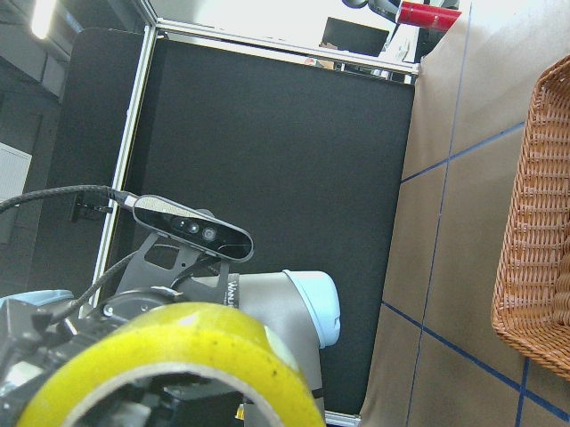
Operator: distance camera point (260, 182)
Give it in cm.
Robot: 139.8 cm
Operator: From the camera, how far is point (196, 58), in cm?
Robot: 141.7 cm
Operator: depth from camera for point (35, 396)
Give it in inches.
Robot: 6.8 in
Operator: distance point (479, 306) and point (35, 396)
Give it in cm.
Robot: 69.6 cm
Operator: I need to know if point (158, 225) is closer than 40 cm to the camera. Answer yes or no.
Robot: yes
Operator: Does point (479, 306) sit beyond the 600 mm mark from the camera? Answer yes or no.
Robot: yes
